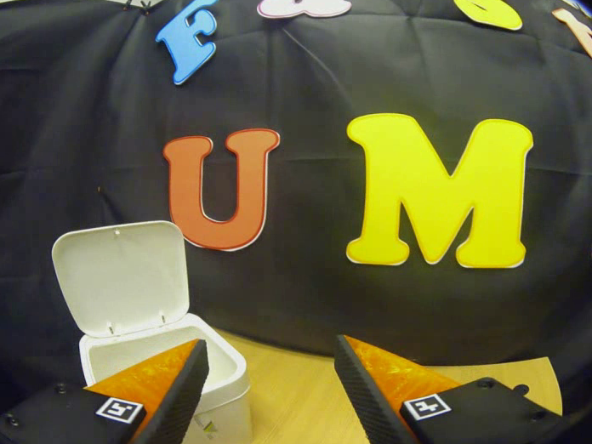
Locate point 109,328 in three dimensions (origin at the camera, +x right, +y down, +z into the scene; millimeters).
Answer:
(-278, 185, 310)

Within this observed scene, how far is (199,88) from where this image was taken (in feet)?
1.888

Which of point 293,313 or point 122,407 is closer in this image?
point 122,407

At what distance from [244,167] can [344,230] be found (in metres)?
0.261

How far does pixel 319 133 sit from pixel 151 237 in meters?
0.366

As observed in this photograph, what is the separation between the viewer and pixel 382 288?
1.652 feet

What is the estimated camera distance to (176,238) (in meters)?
0.365

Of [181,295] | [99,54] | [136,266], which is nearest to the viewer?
[136,266]

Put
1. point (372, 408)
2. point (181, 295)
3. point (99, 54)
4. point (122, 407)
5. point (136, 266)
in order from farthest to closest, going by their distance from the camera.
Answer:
point (99, 54)
point (181, 295)
point (136, 266)
point (372, 408)
point (122, 407)

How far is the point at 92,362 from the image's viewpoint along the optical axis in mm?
258

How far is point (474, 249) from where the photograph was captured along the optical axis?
42.0 cm

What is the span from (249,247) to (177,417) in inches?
20.75

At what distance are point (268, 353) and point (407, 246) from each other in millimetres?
497

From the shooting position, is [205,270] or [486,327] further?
[205,270]

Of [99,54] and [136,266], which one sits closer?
[136,266]

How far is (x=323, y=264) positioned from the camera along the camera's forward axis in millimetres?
539

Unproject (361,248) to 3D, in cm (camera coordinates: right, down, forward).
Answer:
(12.3, 5.7, 50.1)

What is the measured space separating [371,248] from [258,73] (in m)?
0.490

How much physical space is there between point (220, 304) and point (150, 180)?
0.429 meters

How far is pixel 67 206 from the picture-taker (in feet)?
1.598

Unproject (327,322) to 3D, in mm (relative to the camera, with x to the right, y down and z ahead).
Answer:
(73, 254, 568)

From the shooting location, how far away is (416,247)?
0.462 m

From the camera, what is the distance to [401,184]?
453 mm
